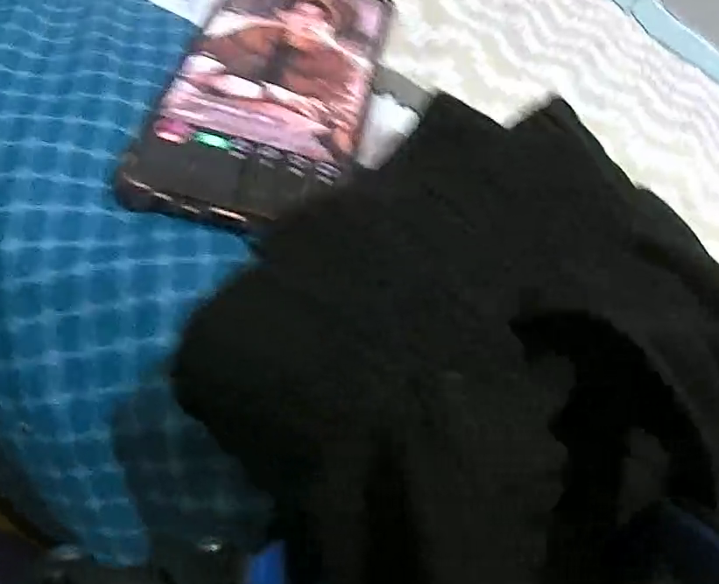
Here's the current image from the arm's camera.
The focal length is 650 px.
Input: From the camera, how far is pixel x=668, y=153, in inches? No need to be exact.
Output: Somewhere near 12 in.
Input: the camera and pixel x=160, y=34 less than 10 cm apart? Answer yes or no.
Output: no
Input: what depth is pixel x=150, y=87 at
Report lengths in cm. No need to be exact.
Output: Somewhere near 22 cm.
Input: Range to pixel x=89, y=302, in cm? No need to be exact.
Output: About 17 cm.
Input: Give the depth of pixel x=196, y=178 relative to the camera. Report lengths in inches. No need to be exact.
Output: It's about 8 in away.
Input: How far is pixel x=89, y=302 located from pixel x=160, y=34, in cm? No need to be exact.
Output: Best guess: 12 cm.
